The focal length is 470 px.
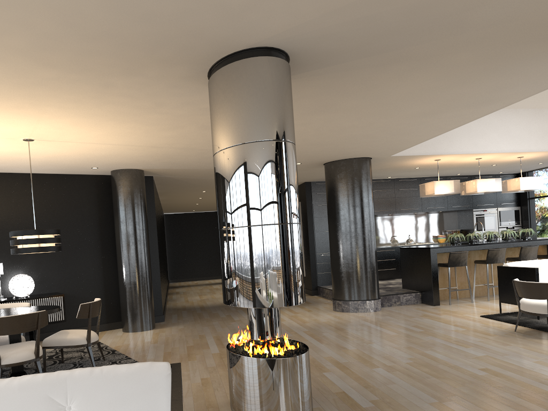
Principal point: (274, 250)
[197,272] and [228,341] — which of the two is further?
[197,272]

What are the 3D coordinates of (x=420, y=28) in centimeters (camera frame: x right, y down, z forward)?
(99, -150, 319)

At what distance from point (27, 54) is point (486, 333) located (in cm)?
577

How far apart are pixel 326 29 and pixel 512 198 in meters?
11.0

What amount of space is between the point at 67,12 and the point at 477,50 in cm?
292

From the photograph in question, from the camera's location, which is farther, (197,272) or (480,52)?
(197,272)

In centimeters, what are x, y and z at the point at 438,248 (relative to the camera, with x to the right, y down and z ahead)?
(299, -4, 857)

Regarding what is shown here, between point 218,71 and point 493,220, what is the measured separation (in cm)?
1075

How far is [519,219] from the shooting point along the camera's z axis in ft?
41.0

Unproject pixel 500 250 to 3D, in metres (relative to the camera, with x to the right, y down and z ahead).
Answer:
(4.16, -0.01, 8.70)

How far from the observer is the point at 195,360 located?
5.69 m

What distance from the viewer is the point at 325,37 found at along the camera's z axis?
3234 millimetres

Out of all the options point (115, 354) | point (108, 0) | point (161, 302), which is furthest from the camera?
point (161, 302)

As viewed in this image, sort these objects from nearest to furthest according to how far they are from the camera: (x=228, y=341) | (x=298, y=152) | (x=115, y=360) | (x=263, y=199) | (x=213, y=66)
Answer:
(x=263, y=199) < (x=213, y=66) < (x=228, y=341) < (x=115, y=360) < (x=298, y=152)

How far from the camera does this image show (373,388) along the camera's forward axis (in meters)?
4.21

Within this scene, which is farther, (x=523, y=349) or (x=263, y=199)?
(x=523, y=349)

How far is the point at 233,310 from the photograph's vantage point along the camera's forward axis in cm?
973

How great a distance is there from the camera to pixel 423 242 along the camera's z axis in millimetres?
12664

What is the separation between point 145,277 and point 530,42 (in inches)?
251

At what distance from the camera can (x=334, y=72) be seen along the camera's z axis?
394 cm

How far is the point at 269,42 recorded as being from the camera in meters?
3.26

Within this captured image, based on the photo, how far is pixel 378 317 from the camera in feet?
25.5

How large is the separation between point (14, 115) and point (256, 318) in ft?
10.2
